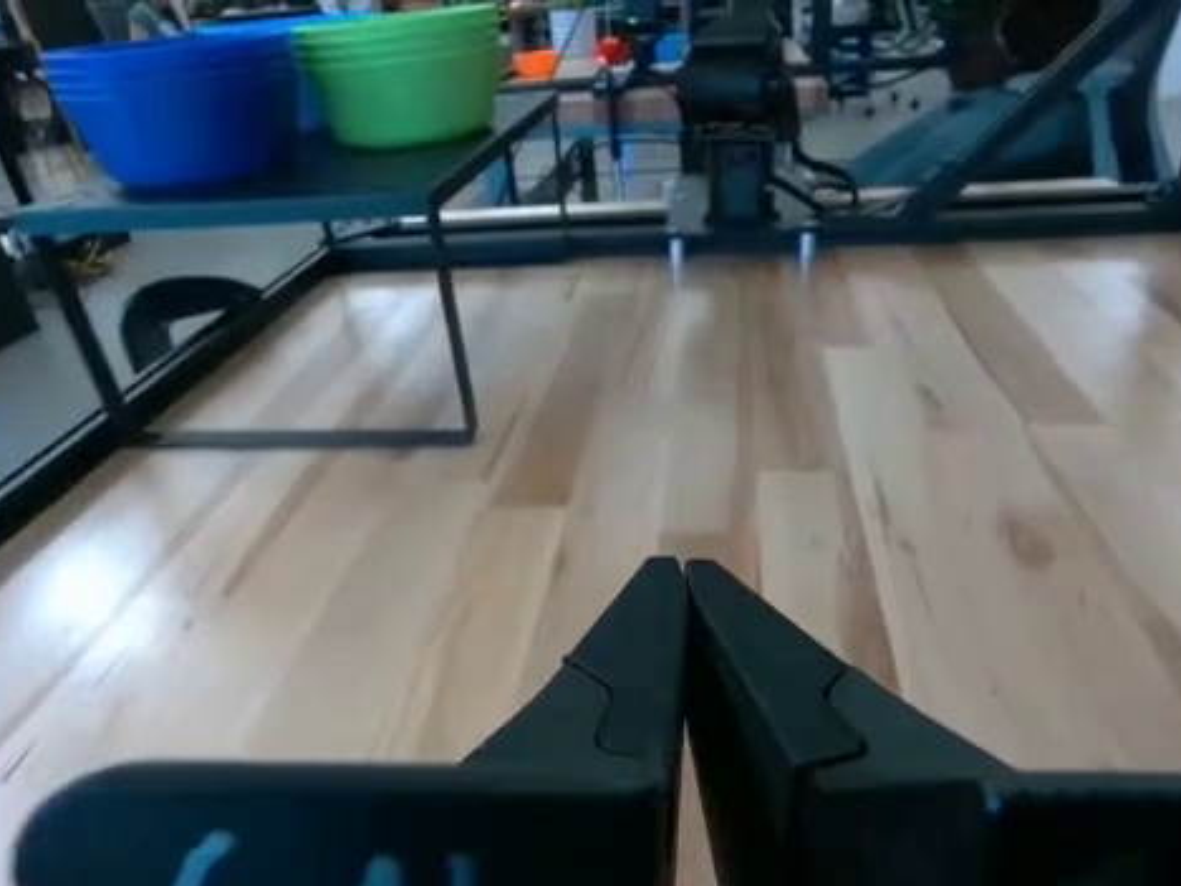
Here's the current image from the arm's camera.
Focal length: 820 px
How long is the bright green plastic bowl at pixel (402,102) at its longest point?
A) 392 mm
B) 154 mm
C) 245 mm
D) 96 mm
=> D
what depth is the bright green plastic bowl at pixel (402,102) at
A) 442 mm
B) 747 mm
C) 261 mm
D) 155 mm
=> A
